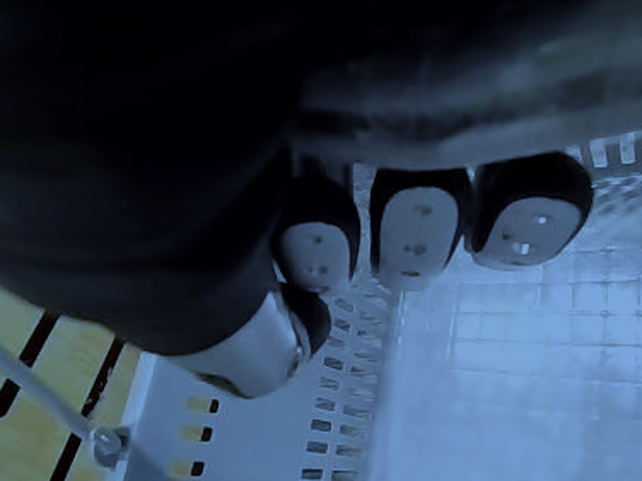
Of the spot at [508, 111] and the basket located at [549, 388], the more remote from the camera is the basket located at [549, 388].
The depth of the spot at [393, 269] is 10.8 centimetres.
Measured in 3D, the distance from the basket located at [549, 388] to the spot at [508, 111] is 27.5 centimetres.
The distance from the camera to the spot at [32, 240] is 6.5 centimetres.
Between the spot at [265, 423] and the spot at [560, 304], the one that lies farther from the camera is the spot at [560, 304].
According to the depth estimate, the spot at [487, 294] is 31.8 centimetres from the camera.
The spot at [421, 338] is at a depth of 34.0 centimetres.
